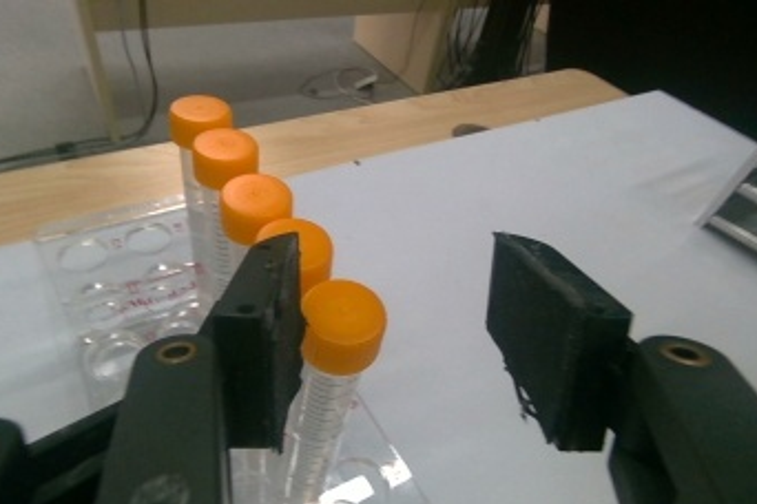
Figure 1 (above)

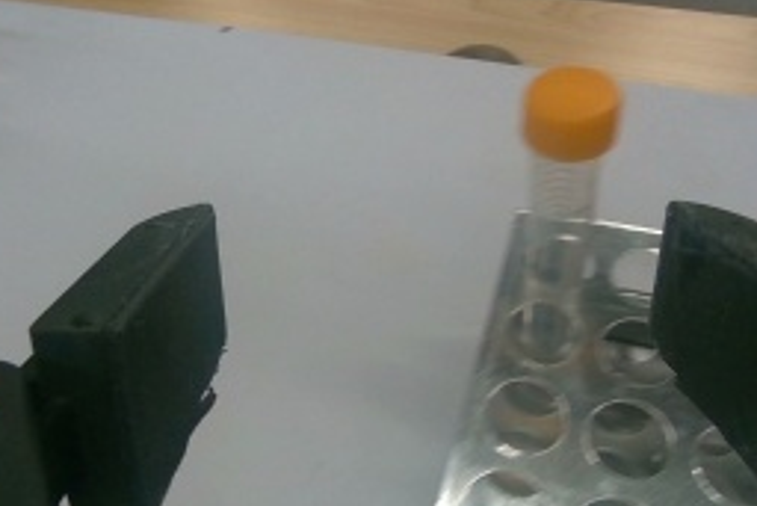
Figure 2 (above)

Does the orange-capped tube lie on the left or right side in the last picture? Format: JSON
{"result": "right"}
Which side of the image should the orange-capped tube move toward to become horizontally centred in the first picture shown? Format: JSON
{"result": "right"}
